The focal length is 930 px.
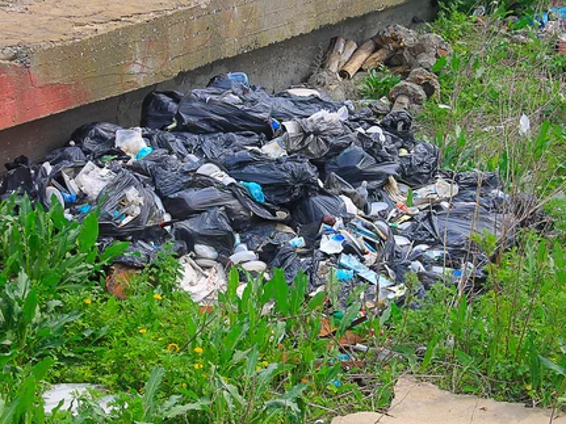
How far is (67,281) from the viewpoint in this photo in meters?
4.37

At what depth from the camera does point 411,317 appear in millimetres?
4280

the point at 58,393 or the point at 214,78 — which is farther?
the point at 214,78

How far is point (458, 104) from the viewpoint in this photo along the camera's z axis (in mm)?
7755

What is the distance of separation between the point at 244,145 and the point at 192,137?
1.12ft

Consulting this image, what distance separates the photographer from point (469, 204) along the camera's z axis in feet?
18.8

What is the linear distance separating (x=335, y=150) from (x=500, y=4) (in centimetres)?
508

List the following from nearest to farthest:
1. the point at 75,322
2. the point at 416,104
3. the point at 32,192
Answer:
the point at 75,322 → the point at 32,192 → the point at 416,104

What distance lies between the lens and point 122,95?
6195 mm

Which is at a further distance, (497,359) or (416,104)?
(416,104)

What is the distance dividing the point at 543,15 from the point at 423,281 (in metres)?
5.77

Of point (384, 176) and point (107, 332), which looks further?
point (384, 176)

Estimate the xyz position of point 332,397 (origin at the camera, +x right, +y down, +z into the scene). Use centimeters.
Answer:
(21, 77, 385)

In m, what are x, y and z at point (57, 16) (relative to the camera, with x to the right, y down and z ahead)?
(-1.39, -1.21, 5.78)

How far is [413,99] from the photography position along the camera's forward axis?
7763 millimetres

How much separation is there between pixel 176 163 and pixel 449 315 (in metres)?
2.05

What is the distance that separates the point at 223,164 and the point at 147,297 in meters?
1.55

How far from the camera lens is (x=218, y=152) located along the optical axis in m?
5.81

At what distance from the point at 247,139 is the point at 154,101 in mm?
765

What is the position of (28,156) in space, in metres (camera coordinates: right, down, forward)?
(-1.51, -0.33, 5.56)

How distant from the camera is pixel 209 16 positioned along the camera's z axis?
6364 mm

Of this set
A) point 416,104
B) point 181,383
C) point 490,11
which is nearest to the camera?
point 181,383

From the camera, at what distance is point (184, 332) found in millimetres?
4028
